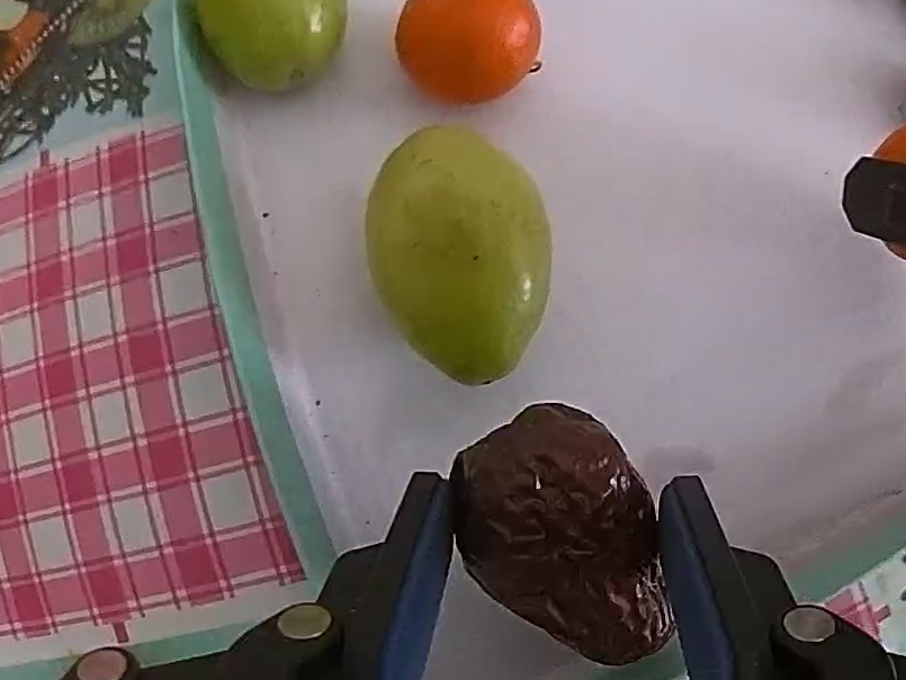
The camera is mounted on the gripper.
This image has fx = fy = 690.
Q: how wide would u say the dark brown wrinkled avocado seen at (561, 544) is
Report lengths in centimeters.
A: 3.4
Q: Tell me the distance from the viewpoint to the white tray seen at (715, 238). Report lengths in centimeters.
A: 17.8
